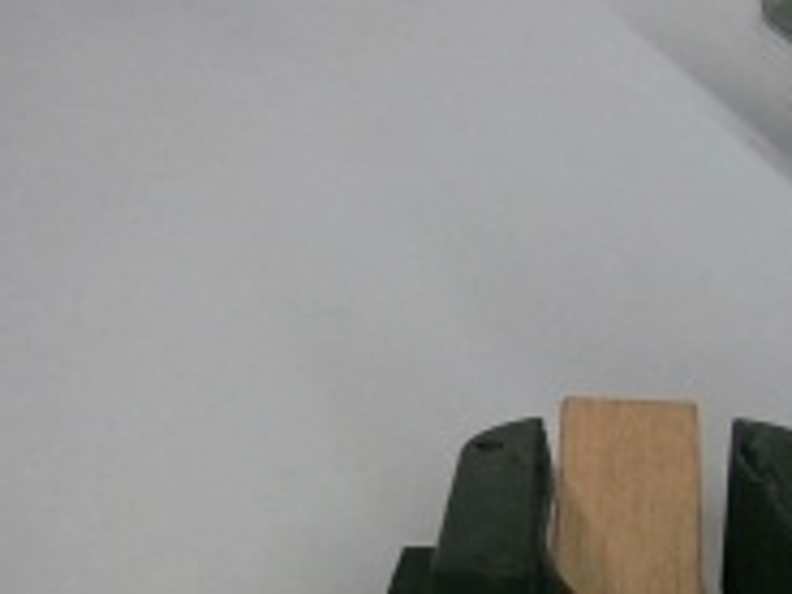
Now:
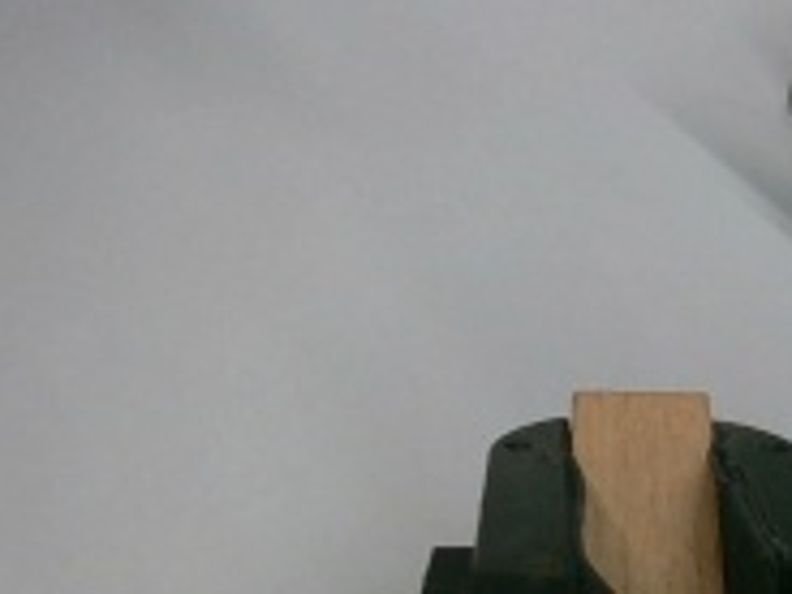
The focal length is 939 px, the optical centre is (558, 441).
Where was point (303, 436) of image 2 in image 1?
[215, 376]
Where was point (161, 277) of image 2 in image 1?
[63, 202]
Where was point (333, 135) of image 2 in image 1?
[259, 46]
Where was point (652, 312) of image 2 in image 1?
[606, 237]
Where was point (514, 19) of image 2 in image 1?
out of view
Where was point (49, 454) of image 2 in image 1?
out of view
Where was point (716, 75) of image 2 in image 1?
out of view
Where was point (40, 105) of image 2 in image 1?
out of view
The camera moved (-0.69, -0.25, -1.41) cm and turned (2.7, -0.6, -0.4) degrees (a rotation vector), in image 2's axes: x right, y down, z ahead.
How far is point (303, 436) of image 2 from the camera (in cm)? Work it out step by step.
In image 1: (215, 376)
Lens distortion: small
Without the rotation = (215, 376) rotated by (-2.7, 0.6, 0.4) degrees = (227, 418)
Disparity in x = 227 - 303 = -76 px
Pixels from centre = 227 - 558 = -331 px
Depth = (focal length * move right - pixels from centre * move ahead) / disparity = (939 * (-0.69) - (-331) * (-1.41)) / (-76) = (-647.91 - 466.71) / (-76) = -1114.62 / (-76) = 14.7 cm
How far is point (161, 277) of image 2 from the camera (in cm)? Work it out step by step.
In image 1: (63, 202)
Lens distortion: small
Without the rotation = (63, 202) rotated by (-2.7, 0.6, 0.4) degrees = (82, 246)
Disparity in x = 82 - 161 = -79 px
Pixels from centre = 82 - 558 = -476 px
Depth = (focal length * move right - pixels from centre * move ahead) / disparity = (939 * (-0.69) - (-476) * (-1.41)) / (-79) = (-647.91 - 671.16) / (-79) = -1319.07 / (-79) = 16.7 cm
